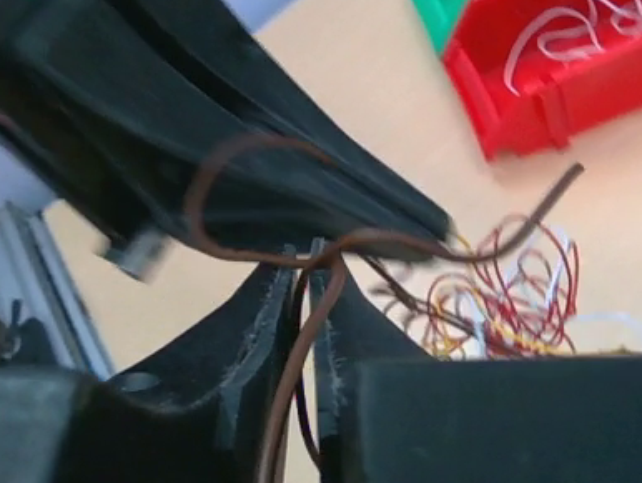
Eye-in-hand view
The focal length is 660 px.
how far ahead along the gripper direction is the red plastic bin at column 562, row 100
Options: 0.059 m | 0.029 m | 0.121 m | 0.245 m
0.245 m
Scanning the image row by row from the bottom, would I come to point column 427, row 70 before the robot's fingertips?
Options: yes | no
no
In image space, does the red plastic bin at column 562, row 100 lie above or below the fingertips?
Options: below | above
above
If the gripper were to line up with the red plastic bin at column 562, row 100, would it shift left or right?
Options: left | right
right
